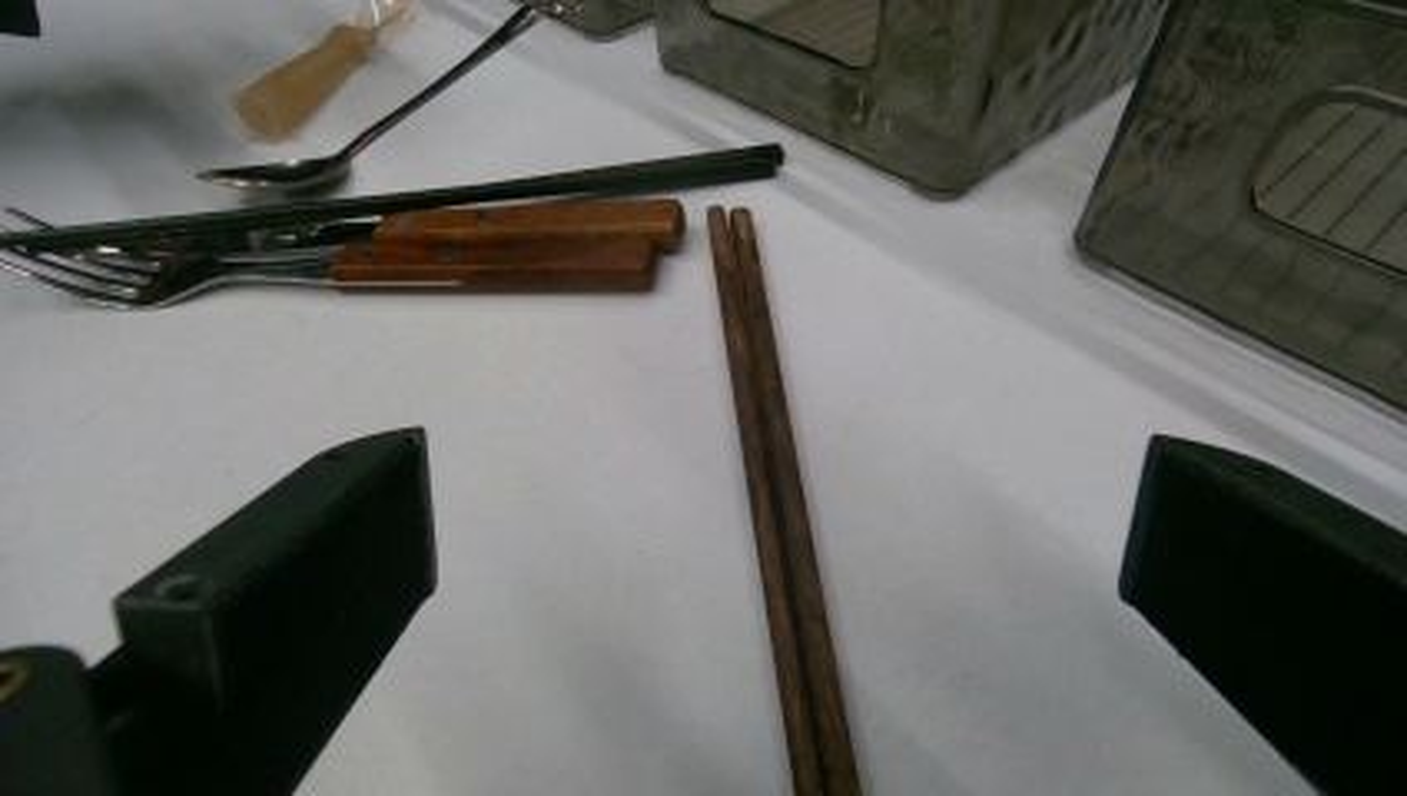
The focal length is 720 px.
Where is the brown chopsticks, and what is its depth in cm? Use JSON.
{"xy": [771, 499], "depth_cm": 16.2}
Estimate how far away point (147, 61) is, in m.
0.35
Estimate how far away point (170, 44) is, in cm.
35.8
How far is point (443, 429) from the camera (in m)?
0.18
